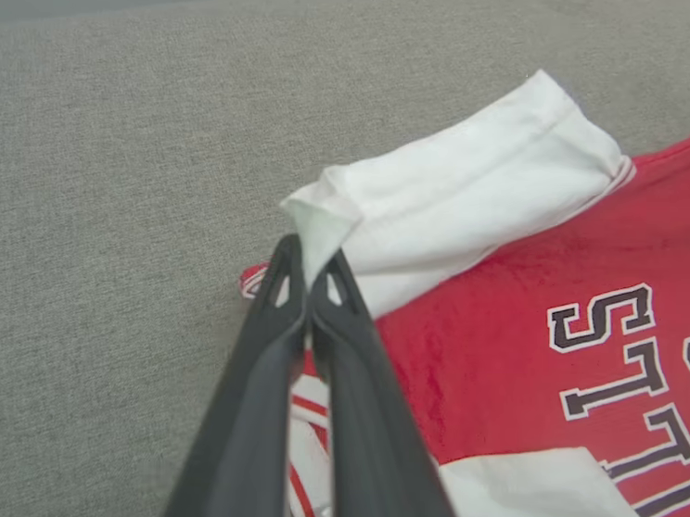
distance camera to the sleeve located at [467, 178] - 131 millimeters
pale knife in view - No
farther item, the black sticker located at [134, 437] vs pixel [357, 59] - Not in view
